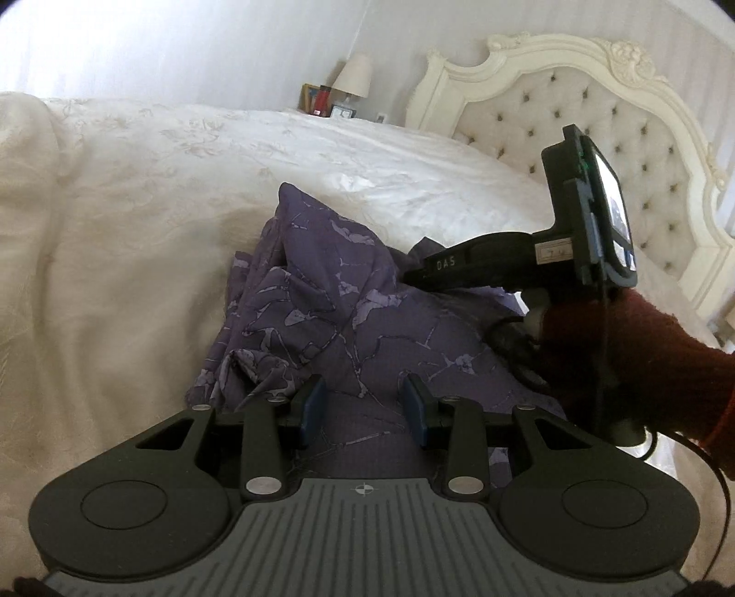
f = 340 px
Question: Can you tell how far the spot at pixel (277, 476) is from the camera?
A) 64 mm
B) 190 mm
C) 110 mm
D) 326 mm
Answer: A

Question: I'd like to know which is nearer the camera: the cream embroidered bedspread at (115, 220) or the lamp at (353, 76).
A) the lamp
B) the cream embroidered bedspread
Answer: B

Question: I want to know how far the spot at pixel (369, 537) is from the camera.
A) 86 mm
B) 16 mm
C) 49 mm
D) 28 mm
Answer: C

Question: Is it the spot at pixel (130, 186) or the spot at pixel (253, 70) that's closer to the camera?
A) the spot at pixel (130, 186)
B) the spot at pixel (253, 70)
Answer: A

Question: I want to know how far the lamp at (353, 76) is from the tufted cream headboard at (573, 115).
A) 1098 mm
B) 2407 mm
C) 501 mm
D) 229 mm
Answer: A

